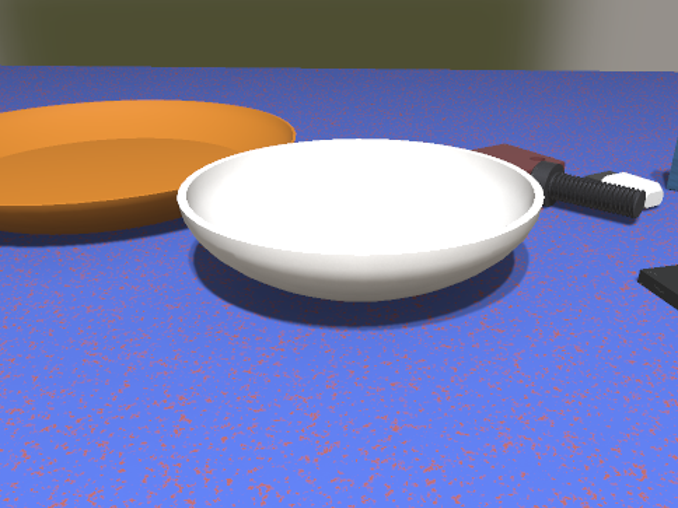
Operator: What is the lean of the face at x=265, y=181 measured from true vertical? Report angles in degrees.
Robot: 37 deg
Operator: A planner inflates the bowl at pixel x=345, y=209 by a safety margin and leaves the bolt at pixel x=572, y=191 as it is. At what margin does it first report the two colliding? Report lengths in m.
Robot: 0.054 m
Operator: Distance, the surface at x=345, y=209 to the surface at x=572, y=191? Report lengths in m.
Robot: 0.127 m
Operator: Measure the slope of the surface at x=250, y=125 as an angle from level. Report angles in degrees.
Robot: 43 deg
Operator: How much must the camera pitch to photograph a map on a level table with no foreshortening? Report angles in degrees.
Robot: 67 deg
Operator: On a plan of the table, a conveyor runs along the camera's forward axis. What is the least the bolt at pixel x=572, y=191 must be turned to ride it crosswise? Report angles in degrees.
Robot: 42 deg
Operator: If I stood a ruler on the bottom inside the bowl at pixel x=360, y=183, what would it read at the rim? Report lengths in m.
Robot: 0.039 m
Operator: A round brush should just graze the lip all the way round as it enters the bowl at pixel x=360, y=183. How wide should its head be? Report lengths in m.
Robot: 0.150 m
